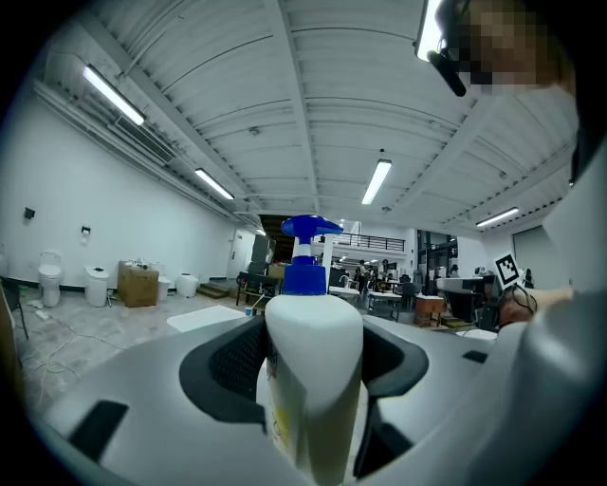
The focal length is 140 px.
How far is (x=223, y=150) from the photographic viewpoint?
2.070 metres

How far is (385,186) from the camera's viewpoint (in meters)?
2.547

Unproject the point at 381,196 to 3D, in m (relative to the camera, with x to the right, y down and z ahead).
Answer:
(1.770, -1.069, 2.958)

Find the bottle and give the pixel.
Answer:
[314, 361]

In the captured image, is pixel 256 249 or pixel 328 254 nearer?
pixel 328 254

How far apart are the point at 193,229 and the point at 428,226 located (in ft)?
21.905

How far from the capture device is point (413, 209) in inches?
123.59

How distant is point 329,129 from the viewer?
1570 mm

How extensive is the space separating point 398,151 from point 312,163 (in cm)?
131.1

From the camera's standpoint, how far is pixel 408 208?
124.71 inches

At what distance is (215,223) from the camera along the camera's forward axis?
431.7 cm

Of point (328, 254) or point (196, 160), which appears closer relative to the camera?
point (196, 160)

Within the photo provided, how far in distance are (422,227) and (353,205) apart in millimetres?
2142

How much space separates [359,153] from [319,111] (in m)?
0.889

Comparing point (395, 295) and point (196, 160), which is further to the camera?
point (395, 295)

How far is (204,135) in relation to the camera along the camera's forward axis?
1.687 meters

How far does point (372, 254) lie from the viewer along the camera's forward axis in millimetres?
6681

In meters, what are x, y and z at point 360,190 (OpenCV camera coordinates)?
(1.222, -1.152, 2.867)
